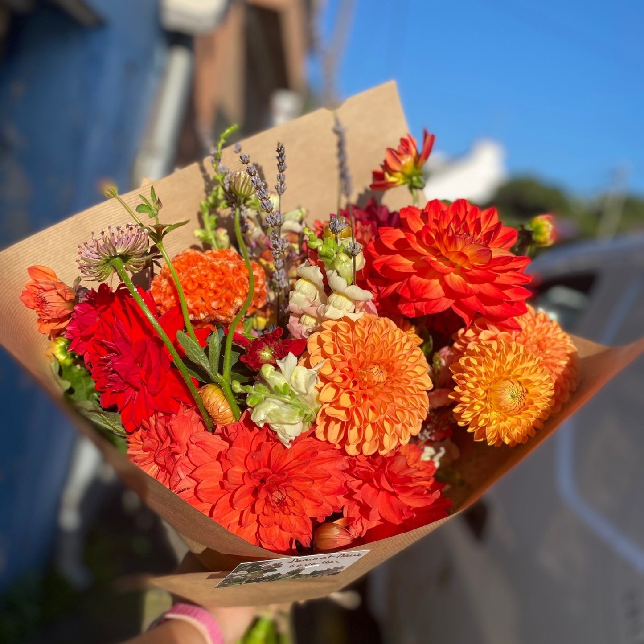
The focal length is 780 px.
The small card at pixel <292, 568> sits 45.3 cm from the camera.
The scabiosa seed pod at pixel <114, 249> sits 43.0 cm from the camera.
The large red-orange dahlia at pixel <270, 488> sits 43.8 cm from the camera.
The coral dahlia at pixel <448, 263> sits 45.5 cm from the camera.
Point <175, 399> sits 45.4 cm from the camera.
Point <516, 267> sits 45.3 cm from the camera.
